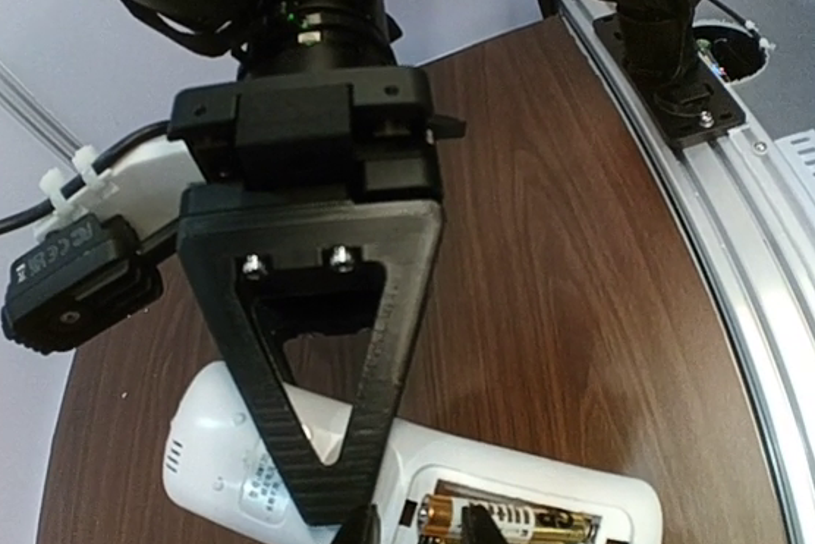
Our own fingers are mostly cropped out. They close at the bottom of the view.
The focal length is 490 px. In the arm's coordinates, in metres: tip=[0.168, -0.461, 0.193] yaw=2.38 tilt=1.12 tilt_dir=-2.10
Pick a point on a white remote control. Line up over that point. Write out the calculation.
White remote control: at (582, 530)
Where the gripper would land: (453, 534)
Error right in the image ≈ 0.029 m
Error up in the image ≈ -0.001 m
Image right, in the arm's axes = (cos(yaw), sin(yaw)) = (cos(2.38), sin(2.38)) = (-0.724, 0.690)
Image up, in the arm's axes = (-sin(yaw), cos(yaw)) = (-0.690, -0.724)
Move = error right · image right + error up · image up = 0.029 · (-0.724, 0.690) + (-0.001) · (-0.690, -0.724) = (-0.020, 0.021) m
Goal = tip + move = (0.168, -0.461) + (-0.020, 0.021) = (0.148, -0.440) m
Distance to move = √((-0.020)² + 0.021²) = 0.029 m
Lined up before the move (within 0.02 m)? 0.029 ≥ 0.02, so no
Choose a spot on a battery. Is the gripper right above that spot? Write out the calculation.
Battery: at (524, 522)
Where the gripper would land: (453, 534)
Error right in the image ≈ 0.016 m
Error up in the image ≈ 0.002 m
Image right, in the arm's axes = (cos(yaw), sin(yaw)) = (cos(2.38), sin(2.38)) = (-0.724, 0.690)
Image up, in the arm's axes = (-sin(yaw), cos(yaw)) = (-0.690, -0.724)
Move = error right · image right + error up · image up = 0.016 · (-0.724, 0.690) + 0.002 · (-0.690, -0.724) = (-0.013, 0.010) m
Goal = tip + move = (0.168, -0.461) + (-0.013, 0.010) = (0.155, -0.451) m
Distance to move = √((-0.013)² + 0.010²) = 0.016 m
Lined up (within 0.02 m)? 0.016 < 0.02, so yes
